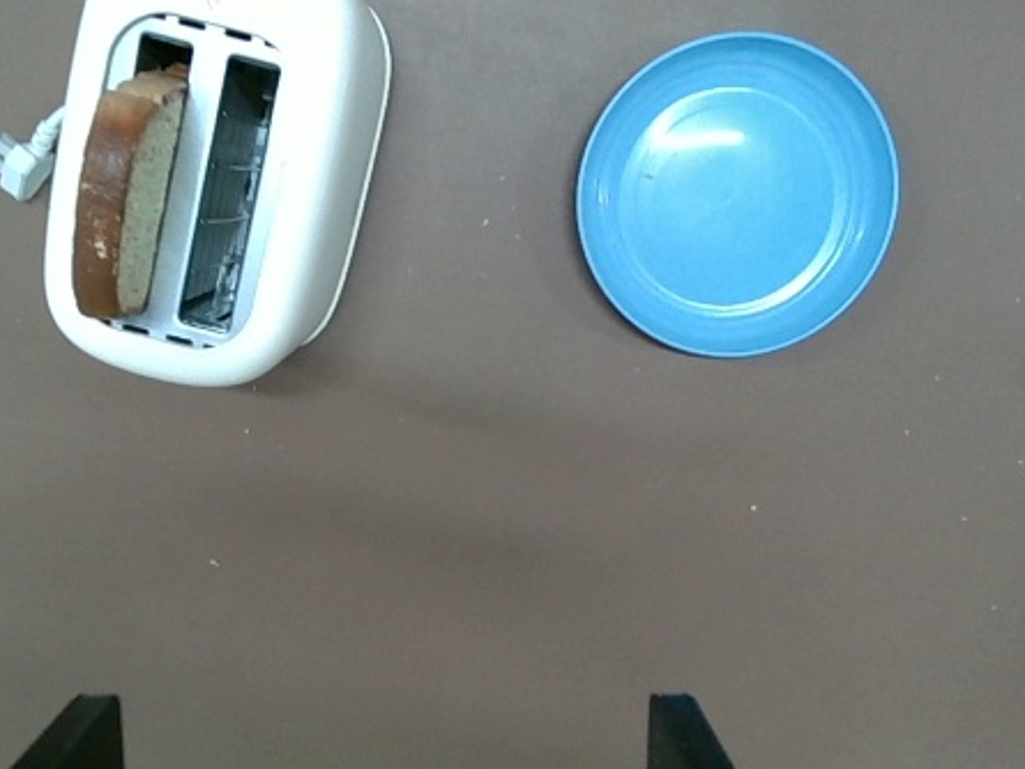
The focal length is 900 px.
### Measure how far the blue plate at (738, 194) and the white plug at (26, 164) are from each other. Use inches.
17.6 in.

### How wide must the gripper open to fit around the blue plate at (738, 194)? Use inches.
7.7 in.

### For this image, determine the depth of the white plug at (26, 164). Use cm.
54.9 cm.

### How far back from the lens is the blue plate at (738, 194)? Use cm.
56.7 cm.

